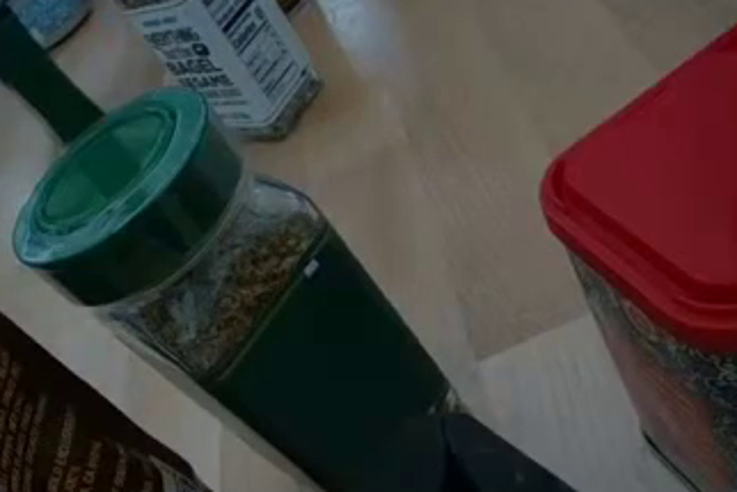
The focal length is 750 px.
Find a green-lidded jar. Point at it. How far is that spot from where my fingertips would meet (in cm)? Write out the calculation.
Where the fingertips would meet: at (443, 443), depth: about 10.9 cm
Green-lidded jar: at (184, 243), depth: about 12.8 cm
Forward = object depth - fingertip depth = 12.8 - 10.9 = 1.9 cm
Right of the fingertips: about -4.3 cm
Down from the fingertips: about -3.1 cm
Distance = sqrt(forward^2 + right^2 + down^2) = sqrt(1.9^2 + (-4.3)^2 + (-3.1)^2) = 5.6 cm
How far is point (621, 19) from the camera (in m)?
0.269
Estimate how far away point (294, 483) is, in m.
0.213
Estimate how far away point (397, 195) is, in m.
0.270
